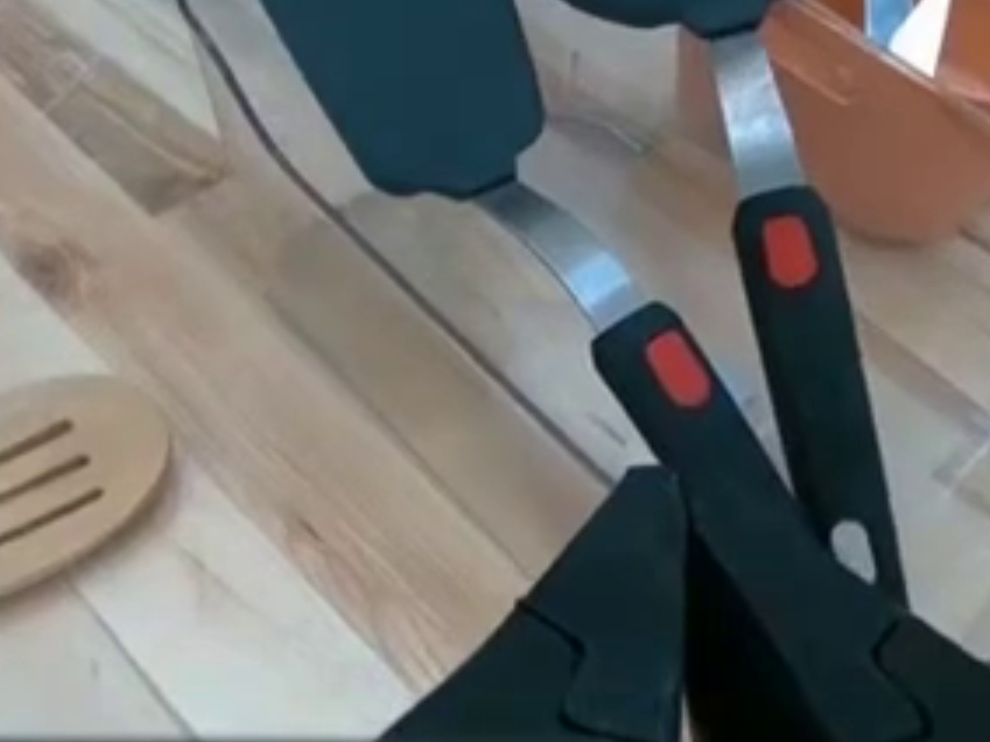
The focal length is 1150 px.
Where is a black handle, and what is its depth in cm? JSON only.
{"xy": [785, 225], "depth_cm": 30.8}
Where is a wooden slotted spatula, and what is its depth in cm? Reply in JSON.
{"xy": [15, 484], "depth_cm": 30.1}
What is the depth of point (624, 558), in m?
0.083
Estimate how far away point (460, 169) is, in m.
0.313
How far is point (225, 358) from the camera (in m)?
0.339
